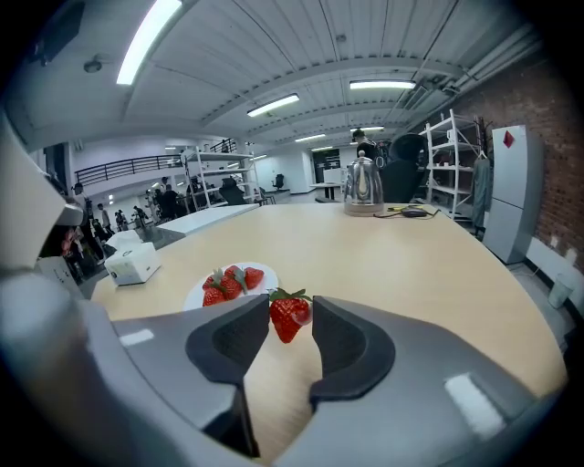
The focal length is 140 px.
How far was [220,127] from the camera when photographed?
3209 mm

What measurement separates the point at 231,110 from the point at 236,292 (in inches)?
141.79

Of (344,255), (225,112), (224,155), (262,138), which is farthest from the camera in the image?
(262,138)

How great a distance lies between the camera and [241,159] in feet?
12.962

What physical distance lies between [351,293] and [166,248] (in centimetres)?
63.8

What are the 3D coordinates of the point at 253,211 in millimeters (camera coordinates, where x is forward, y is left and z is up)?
(847, 245, 110)

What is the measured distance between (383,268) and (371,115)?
5.363m

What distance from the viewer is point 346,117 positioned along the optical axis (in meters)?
3.588

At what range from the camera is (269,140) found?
486.5 centimetres

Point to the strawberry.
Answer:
(288, 317)

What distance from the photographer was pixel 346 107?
2917mm

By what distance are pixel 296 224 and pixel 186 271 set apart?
361 mm

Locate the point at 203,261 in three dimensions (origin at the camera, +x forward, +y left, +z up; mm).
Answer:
(319, 233, -86)

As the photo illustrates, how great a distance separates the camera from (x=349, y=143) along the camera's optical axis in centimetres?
449.4

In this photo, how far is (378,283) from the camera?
0.598ft

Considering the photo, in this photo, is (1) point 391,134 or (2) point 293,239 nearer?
(2) point 293,239

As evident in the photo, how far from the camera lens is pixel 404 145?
1.676ft

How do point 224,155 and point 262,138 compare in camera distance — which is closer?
point 224,155
